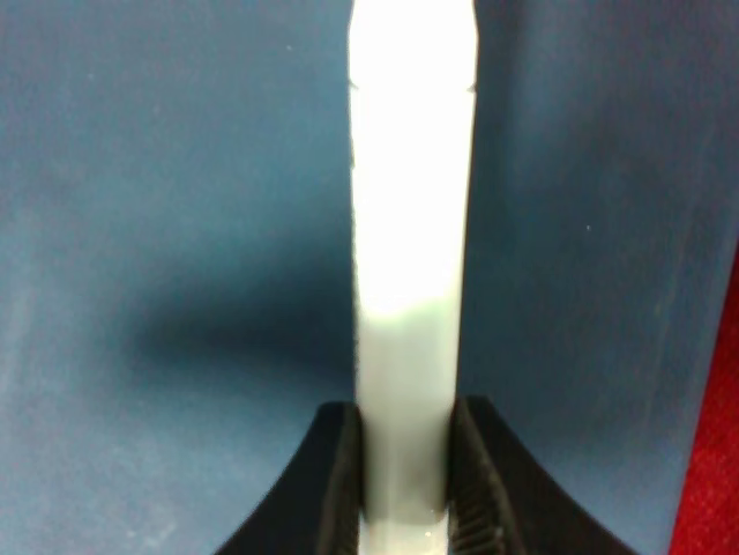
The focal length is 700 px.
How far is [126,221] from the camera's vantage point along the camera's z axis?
0.473ft

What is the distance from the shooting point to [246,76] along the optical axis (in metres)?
0.14

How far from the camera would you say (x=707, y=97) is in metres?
0.15

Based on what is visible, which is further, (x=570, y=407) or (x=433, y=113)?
(x=570, y=407)

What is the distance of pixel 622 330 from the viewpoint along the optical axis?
0.15m

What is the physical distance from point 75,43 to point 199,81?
0.081 feet

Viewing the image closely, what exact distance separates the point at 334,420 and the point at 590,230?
0.07 meters

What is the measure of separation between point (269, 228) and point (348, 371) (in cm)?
3.4

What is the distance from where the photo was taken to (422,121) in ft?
0.30

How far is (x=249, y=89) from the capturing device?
0.14 m

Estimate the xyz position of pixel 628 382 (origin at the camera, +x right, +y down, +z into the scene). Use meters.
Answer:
(0.057, 0.024, 0.154)

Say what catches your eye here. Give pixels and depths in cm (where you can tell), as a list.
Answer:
- pen (409, 230)
- notebook (172, 230): 14.5 cm

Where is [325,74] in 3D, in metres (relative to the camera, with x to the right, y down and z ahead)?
(-0.009, -0.040, 0.142)

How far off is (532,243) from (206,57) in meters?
0.08

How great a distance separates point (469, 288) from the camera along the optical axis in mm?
151

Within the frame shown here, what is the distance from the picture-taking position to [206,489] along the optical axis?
151mm

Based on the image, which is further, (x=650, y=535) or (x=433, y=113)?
(x=650, y=535)
